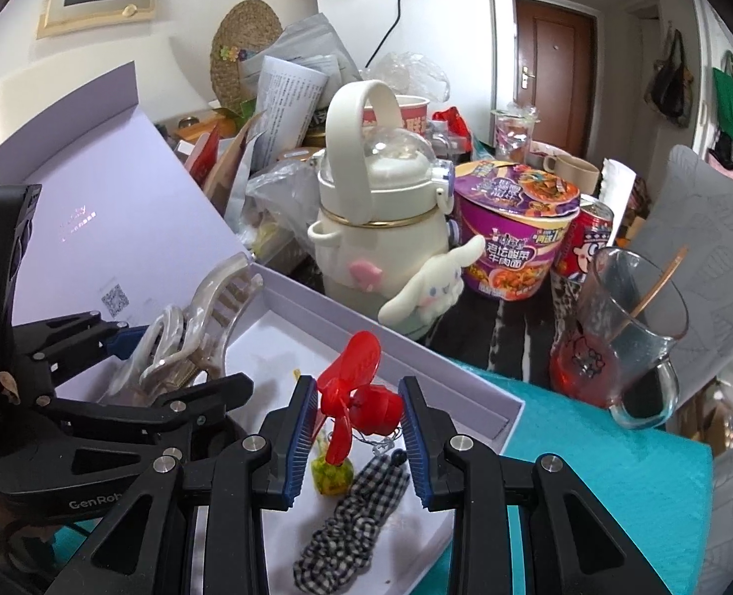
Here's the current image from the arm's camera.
At which pixel can you see the red fan, and how far away, in metres? Not visible? Then just say "null". (359,392), 0.099 meters
what is distance of the scrunchie to the camera
In metres, please. Not visible? Then just say "null". 0.129 meters
